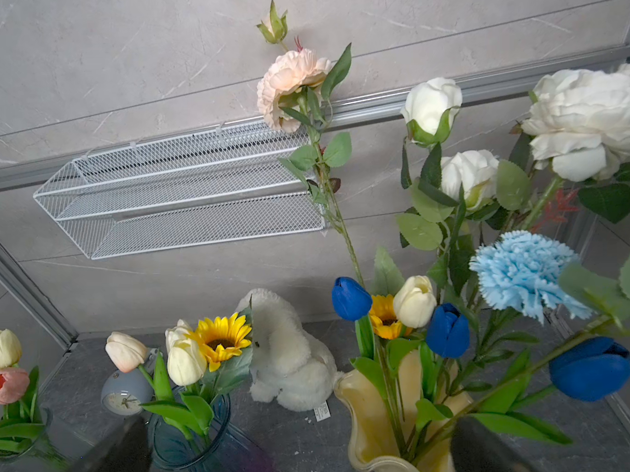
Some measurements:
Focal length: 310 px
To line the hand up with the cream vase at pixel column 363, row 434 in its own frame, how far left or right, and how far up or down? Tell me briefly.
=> You'd move 2.2 in to the right and 8.0 in down.
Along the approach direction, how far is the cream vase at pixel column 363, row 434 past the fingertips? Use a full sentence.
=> Along where the gripper points, the separation between its tips and the cream vase at pixel column 363, row 434 is 5.5 in.
